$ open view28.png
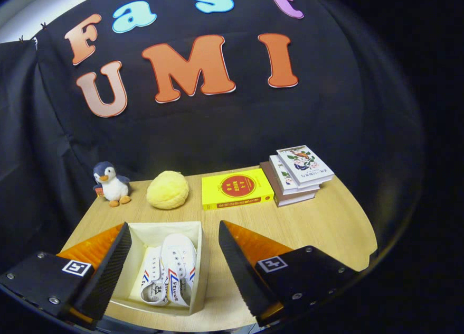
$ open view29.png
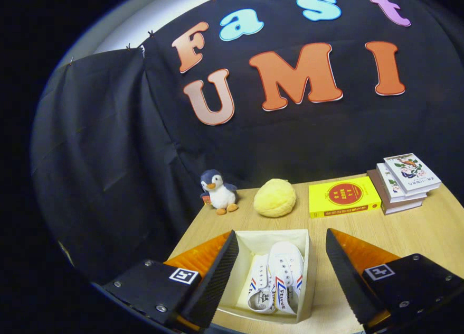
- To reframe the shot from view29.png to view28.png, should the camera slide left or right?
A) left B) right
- B
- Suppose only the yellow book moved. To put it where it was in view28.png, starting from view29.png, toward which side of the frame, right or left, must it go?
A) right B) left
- B
